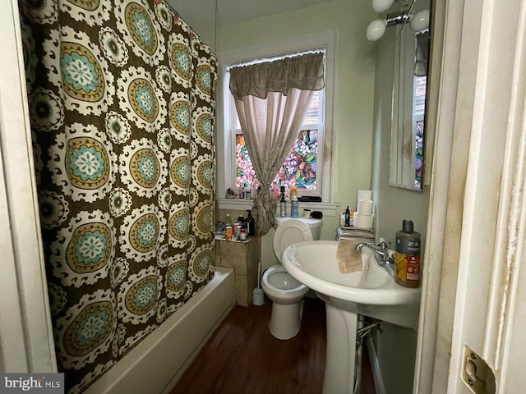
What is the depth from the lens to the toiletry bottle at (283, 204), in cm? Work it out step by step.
Edges: (282, 187), (283, 217)
True span across the line of sight ≈ 27.5 cm
Span in pixels = √((283 − 282)² + (217 − 187)²) = 30 px
Focal length ≈ 210 px
Depth = focal length × true span / span in pixels = 210 × 27.5 / 30 = 192.5 cm
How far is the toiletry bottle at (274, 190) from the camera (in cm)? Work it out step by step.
Edges: (275, 181), (273, 199)
True span across the line of sight ≈ 17.7 cm
Span in pixels = √((275 − 273)² + (199 − 181)²) = 18 px
Depth = focal length × true span / span in pixels = 210 × 17.7 / 18 = 206.5 cm
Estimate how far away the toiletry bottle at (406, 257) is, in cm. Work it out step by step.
Edges: (407, 219), (407, 287)
True span across the line of sight ≈ 22.0 cm
Span in pixels = 287 − 219 = 68 px
Depth = focal length × true span / span in pixels = 210 × 22.0 / 68 = 67.9 cm
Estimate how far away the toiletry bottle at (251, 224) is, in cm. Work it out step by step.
Edges: (249, 209), (252, 236)
True span across the line of sight ≈ 25.2 cm
Span in pixels = √((252 − 249)² + (236 − 209)²) = 27 px
Depth = focal length × true span / span in pixels = 210 × 25.2 / 27 = 196.0 cm
